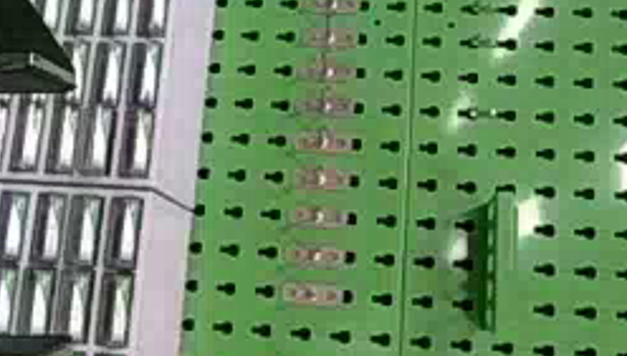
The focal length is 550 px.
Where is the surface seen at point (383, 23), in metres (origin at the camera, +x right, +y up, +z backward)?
(0.094, 0.208, -0.755)

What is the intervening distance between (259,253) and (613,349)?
1.477ft

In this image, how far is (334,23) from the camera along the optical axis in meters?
0.760

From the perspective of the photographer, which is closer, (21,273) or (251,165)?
(21,273)

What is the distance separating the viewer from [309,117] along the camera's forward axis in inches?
28.80

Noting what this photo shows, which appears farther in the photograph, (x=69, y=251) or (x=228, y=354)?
(x=228, y=354)

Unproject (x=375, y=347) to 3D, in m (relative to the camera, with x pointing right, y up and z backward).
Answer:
(0.076, -0.208, -0.659)

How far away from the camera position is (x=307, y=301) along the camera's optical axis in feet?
2.219

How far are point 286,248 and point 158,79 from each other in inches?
10.16

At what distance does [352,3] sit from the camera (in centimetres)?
76.5

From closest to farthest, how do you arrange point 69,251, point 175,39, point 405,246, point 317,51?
point 69,251 < point 175,39 < point 405,246 < point 317,51

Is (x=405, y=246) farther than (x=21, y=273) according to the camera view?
Yes

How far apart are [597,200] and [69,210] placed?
2.032 feet

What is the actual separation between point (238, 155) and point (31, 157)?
250mm

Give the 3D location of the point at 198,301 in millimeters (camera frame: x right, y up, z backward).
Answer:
(-147, -158, -687)

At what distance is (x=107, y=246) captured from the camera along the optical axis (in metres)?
0.545

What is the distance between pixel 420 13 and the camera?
0.755m

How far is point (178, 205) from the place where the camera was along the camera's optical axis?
2.150 ft

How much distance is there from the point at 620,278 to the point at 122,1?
2.196ft

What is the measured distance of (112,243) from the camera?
1.792ft

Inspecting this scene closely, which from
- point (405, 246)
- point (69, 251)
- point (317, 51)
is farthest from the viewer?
point (317, 51)

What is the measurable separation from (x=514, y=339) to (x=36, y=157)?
1.920 feet

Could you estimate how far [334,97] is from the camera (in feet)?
2.415
